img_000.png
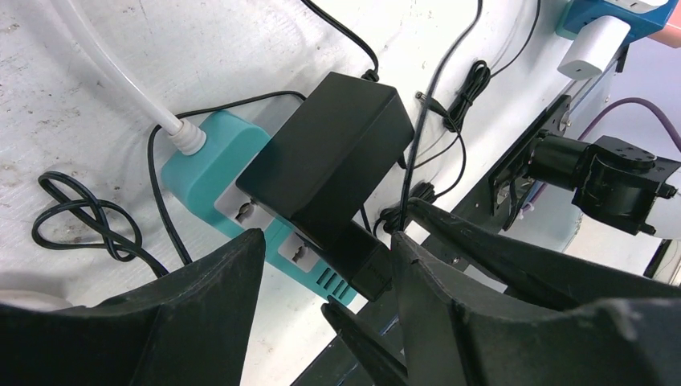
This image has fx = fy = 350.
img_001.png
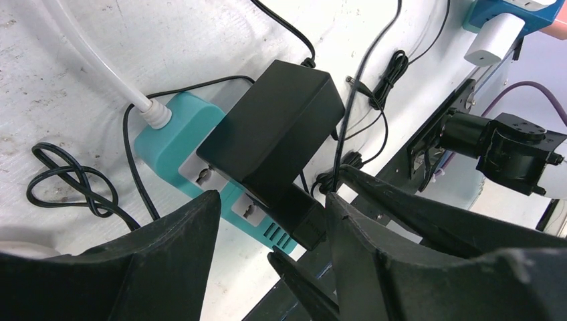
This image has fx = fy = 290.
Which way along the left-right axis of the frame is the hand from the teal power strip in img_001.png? right
